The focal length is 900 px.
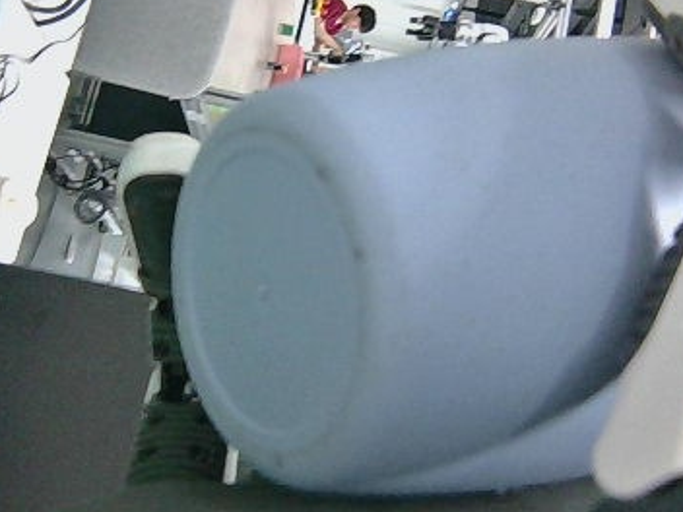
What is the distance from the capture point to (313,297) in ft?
0.344

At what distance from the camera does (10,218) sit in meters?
1.092

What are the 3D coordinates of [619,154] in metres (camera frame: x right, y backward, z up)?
(0.032, -0.105, 0.012)

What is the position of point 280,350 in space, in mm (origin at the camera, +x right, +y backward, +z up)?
(-7, -110, -11)

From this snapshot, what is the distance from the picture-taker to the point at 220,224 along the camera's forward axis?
0.400 feet

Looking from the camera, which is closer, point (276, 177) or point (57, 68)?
point (276, 177)

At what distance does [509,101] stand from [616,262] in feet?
0.074

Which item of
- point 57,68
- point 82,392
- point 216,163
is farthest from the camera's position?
point 57,68

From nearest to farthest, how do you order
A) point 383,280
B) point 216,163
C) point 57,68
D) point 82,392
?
point 383,280 < point 216,163 < point 82,392 < point 57,68

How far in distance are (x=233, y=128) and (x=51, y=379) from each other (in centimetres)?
58.8

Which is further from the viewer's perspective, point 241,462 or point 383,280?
point 241,462

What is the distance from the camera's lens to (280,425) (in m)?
0.109

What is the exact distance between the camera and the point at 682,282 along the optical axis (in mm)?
90

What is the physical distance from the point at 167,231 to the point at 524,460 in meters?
0.079

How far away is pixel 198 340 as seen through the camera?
12.7 cm

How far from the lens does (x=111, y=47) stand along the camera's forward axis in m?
1.657

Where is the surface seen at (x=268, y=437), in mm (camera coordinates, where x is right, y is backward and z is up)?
(-9, -111, -22)

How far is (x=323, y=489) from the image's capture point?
10.1 centimetres

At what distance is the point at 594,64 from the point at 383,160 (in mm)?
32

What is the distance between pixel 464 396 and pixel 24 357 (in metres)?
0.619

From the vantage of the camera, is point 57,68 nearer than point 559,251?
No

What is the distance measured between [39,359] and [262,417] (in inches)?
23.33

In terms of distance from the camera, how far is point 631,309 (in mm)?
103
